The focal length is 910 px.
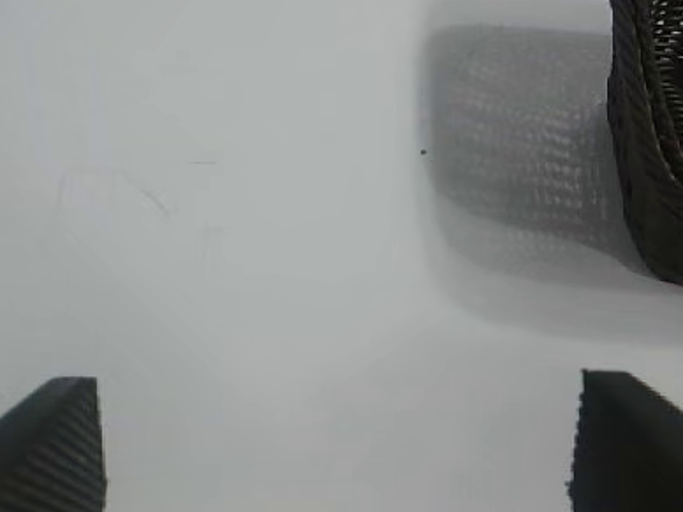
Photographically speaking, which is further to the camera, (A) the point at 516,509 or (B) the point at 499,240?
(B) the point at 499,240

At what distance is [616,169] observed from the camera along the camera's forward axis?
18.62 inches

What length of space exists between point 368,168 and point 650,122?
0.14 metres

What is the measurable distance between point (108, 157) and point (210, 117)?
5.7cm

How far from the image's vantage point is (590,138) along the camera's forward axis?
0.49 metres

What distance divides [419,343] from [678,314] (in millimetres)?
124

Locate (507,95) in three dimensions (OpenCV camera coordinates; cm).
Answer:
(9.2, -8.9, 50.0)

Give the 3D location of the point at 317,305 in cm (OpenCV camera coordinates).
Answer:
(-1.1, 2.2, 41.1)

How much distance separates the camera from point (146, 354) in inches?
15.34

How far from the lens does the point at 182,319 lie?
0.40m

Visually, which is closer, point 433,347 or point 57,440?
point 57,440

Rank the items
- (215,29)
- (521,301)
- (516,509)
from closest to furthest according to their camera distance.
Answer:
(516,509), (521,301), (215,29)

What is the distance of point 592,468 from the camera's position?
11.8cm

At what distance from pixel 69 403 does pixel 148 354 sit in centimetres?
28.8

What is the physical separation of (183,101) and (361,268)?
0.458 feet

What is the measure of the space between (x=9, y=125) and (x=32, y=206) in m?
0.06

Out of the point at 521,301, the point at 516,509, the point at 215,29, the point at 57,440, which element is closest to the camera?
the point at 57,440

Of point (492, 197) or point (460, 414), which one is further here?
point (492, 197)

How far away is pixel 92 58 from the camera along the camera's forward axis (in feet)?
1.62

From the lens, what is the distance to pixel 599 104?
1.644 ft

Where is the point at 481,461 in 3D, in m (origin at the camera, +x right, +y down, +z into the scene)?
(0.057, 0.084, 0.373)

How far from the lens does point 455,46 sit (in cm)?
52.1

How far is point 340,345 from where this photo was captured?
15.73 inches
